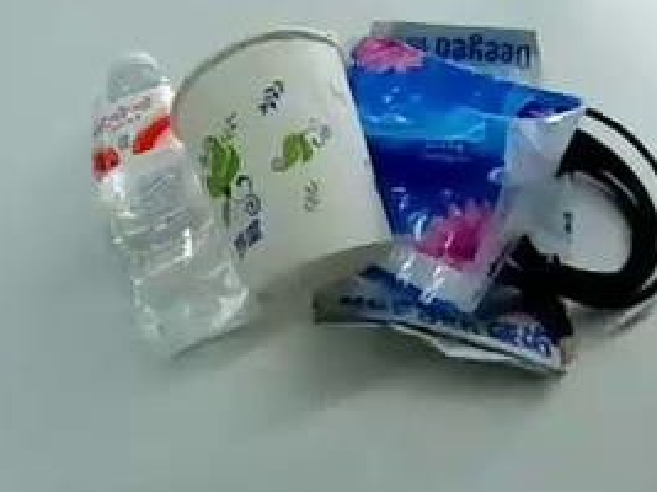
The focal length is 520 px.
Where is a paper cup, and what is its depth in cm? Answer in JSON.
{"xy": [264, 114], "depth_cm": 15.6}
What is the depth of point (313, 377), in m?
0.211
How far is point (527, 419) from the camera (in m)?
0.201
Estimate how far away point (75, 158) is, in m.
0.271
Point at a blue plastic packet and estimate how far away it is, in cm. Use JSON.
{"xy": [468, 146], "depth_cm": 17.4}
